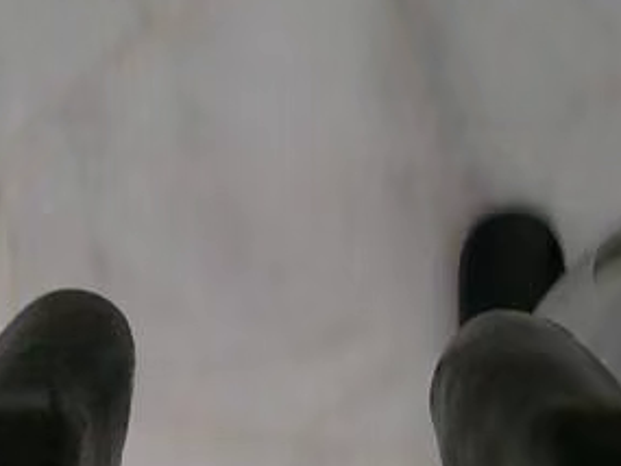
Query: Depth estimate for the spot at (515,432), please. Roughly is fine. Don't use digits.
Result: Eighty-two millimetres
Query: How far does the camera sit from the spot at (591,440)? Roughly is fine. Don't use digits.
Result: Seventy-three millimetres
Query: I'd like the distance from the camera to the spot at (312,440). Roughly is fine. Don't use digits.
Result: Six hundred forty-four millimetres
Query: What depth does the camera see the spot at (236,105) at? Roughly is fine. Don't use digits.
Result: Six hundred sixty-one millimetres
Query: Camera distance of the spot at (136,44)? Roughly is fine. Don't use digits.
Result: Six hundred sixty-eight millimetres
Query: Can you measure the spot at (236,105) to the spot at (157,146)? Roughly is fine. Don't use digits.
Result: Sixty-five millimetres
